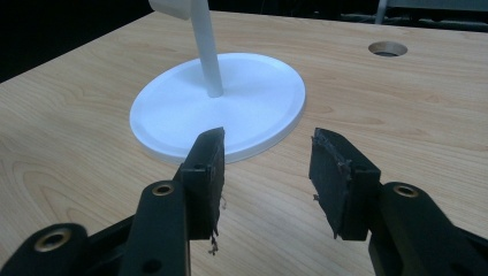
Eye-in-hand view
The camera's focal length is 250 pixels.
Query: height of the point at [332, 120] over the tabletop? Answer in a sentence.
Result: The point at [332, 120] is 0.000 metres above the tabletop.
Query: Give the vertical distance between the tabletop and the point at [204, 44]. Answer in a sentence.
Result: Relative to the tabletop, the height of the point at [204, 44] is 0.076 metres.
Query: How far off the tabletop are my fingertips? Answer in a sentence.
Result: The fingertips are 0.095 metres off the tabletop.
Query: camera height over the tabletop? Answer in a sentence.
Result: The camera is 0.178 metres above the tabletop.
